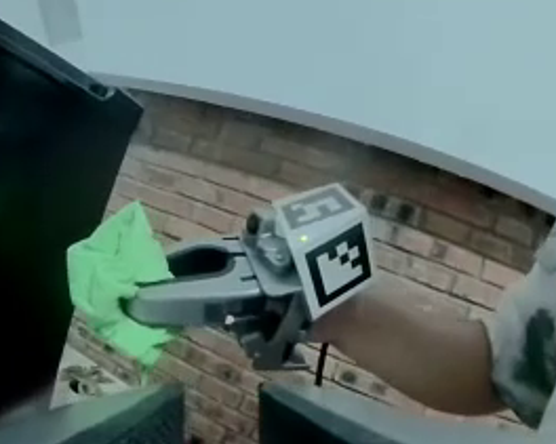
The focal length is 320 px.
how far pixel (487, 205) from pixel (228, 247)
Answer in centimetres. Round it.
71 centimetres
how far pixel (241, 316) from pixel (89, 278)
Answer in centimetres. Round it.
11 centimetres
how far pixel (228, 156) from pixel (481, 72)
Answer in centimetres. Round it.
62 centimetres
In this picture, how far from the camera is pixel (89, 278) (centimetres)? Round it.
19 centimetres
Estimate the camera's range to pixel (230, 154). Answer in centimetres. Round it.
81 centimetres
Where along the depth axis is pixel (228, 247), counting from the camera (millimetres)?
272 millimetres
